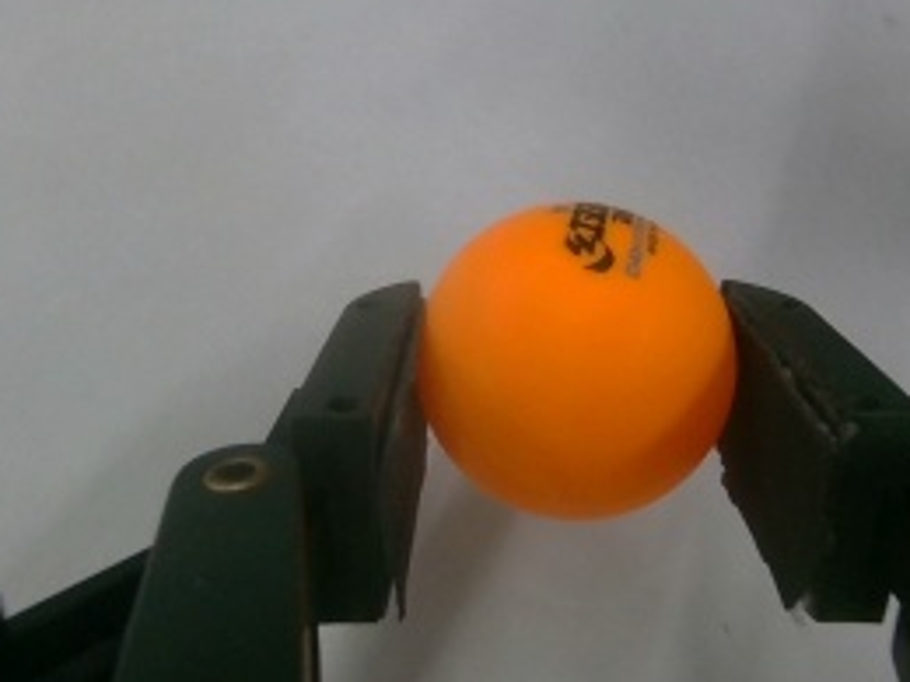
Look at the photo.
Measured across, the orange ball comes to 3.3 cm.
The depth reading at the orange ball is 6.9 cm.
